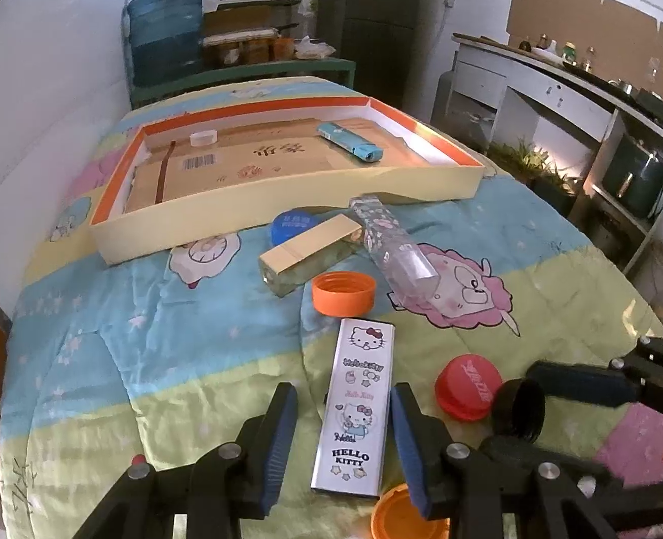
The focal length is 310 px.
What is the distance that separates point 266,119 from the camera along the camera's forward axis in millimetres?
359

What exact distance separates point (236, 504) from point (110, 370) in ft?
0.354

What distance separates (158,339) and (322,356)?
0.083 meters

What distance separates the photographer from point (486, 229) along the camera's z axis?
8.70 inches

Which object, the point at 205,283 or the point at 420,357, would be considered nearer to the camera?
the point at 420,357

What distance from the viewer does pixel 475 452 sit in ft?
0.218

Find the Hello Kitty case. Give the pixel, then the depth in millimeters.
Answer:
[355,409], 109 millimeters

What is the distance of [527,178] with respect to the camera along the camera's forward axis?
112.0 cm

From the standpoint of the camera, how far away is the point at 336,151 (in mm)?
292

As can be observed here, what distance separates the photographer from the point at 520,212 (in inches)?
9.91

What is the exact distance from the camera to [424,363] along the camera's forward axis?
13.5 centimetres

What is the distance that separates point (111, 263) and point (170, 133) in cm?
22.6

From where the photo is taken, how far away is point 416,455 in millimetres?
71

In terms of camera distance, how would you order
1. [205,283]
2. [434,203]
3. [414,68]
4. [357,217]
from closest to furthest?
1. [205,283]
2. [357,217]
3. [434,203]
4. [414,68]

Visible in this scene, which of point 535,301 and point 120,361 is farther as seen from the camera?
point 535,301

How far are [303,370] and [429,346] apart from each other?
0.062 metres

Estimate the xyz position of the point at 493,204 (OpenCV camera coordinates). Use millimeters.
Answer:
(148, -64, 255)

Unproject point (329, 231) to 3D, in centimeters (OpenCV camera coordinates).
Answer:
(-0.1, -2.1, 17.5)
